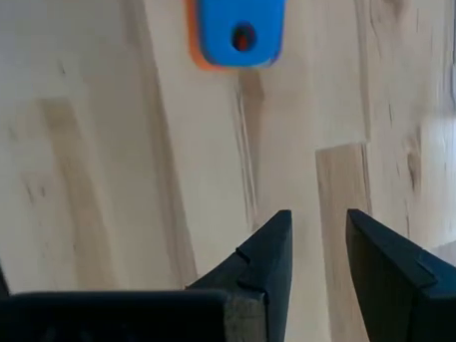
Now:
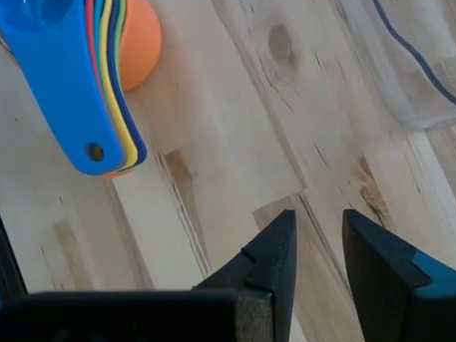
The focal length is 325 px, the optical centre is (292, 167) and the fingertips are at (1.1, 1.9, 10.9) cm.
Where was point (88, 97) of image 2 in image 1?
out of view
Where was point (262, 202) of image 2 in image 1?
[327, 144]
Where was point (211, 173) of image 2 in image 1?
[284, 99]
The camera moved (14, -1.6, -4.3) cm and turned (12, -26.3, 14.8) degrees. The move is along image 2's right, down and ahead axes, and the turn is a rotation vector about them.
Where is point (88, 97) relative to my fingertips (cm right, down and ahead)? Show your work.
In image 1: out of view, so can't triangulate
Depth: about 17.0 cm
Right of the camera = (x - centre x) * depth / focal length = (88 - 292) * 17.0 / 325 = -10.7 cm
Down from the camera = (y - centre y) * depth / focal length = (97 - 167) * 17.0 / 325 = -3.7 cm
Offset = (right, down, depth) - fingertips = (-10.7, -3.7, 17.0) - (1.1, 1.9, 10.9) = (-11.8, -5.6, 6.1) cm
If I closed now, would that point be between the fingertips? no
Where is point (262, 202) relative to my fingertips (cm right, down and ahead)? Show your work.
In image 1: (327, 144)
Lens distortion: small
Without the rotation = (327, 144) rotated by (-12, 26.3, -14.8) degrees = (499, 183)
Disparity in x = 499 - 262 = 237 px
Pixels from centre = 499 - 292 = 207 px
Depth = (focal length * move right - pixels from centre * move ahead) / disparity = (325 * 14 - 207 * (-4.3)) / 237 = (4550 - (-890.1)) / 237 = 5440.1 / 237 = 23.0 cm
Right of the camera = (x - centre x) * depth / focal length = (262 - 292) * 23.0 / 325 = -2.1 cm
Down from the camera = (y - centre y) * depth / focal length = (202 - 167) * 23.0 / 325 = 2.5 cm
Offset = (right, down, depth) - fingertips = (-2.1, 2.5, 23.0) - (1.1, 1.9, 10.9) = (-3.2, 0.6, 12.1) cm
If I closed now, would that point be between the fingertips? no
